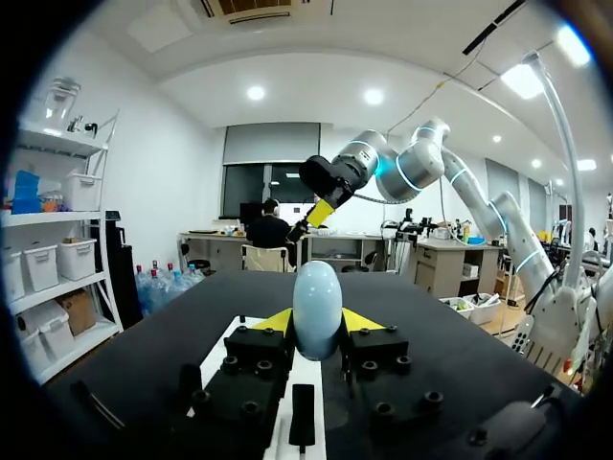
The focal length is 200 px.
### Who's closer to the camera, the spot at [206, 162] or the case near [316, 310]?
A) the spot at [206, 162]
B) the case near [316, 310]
B)

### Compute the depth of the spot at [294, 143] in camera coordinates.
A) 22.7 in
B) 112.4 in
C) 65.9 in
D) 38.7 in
B)

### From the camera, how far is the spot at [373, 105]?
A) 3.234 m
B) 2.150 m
B)

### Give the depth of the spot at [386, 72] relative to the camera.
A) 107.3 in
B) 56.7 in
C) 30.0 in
B)

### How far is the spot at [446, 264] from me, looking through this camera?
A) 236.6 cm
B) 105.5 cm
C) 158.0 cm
C)

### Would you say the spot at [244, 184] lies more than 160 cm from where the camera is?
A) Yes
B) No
A)

